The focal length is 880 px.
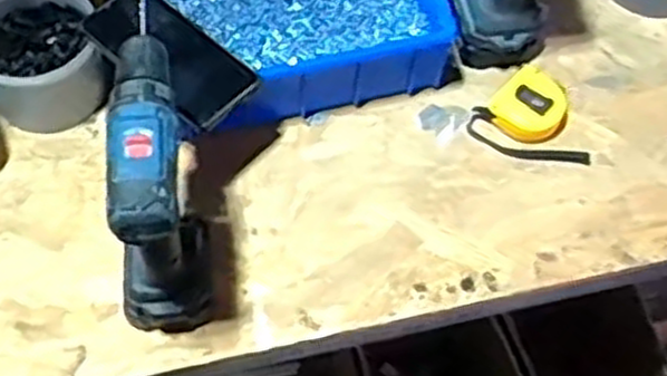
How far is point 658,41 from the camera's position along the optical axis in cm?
91.7

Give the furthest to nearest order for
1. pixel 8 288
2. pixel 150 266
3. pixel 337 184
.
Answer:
pixel 337 184
pixel 8 288
pixel 150 266

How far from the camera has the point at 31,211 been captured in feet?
2.561

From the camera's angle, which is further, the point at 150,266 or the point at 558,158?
the point at 558,158

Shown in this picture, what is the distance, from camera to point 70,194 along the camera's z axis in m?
0.792

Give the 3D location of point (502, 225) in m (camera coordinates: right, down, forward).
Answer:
(0.152, 0.034, 0.804)

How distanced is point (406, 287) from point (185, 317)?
191 millimetres

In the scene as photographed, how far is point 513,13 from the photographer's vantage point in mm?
837

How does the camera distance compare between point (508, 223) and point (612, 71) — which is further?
point (612, 71)

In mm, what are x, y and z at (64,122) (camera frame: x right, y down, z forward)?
(-258, -63, 832)

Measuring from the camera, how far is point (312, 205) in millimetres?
804

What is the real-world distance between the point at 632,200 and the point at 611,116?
0.299 feet

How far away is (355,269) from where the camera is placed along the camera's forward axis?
77.3 cm

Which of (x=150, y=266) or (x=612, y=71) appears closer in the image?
(x=150, y=266)

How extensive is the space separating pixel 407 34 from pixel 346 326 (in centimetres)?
27.6

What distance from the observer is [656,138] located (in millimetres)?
862

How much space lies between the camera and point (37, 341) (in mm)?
721

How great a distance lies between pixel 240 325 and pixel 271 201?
0.123 m

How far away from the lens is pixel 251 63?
2.600 feet

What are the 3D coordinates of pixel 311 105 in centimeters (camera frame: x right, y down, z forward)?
(-2.1, -7.8, 83.6)

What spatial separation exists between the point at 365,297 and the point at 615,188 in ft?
0.867

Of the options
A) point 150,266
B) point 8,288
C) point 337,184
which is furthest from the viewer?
point 337,184

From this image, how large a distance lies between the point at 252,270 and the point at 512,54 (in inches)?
13.20
